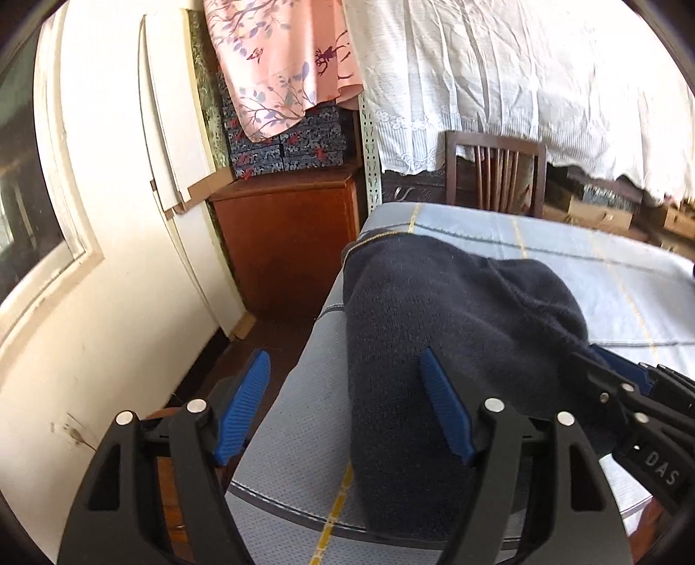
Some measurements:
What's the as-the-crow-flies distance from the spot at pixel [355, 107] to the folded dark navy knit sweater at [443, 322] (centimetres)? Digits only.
89.3

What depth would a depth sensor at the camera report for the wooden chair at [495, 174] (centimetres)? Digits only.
68.4

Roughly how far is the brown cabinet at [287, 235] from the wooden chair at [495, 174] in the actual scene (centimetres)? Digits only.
75.9

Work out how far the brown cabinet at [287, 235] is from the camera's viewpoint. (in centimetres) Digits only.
97.5

